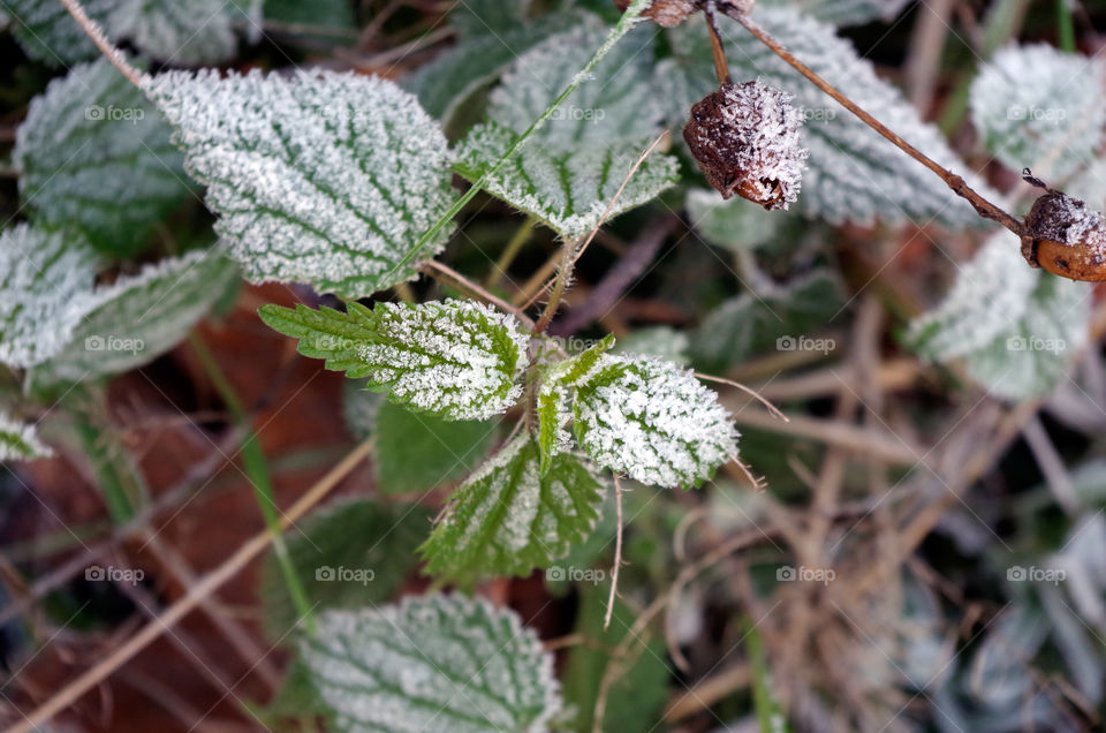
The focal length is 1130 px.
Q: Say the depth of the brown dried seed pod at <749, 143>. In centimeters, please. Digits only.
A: 17.1
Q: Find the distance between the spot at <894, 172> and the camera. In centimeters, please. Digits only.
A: 21.5
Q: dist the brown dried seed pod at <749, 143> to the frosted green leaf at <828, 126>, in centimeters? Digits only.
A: 5.3
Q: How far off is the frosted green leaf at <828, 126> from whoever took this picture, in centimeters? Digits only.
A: 21.7
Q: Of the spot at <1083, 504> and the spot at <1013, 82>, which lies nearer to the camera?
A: spot at <1013, 82>
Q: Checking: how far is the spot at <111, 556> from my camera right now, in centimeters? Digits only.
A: 27.6
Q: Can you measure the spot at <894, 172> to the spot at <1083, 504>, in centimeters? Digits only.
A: 13.5
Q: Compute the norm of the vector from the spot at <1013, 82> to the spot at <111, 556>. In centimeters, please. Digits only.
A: 23.5
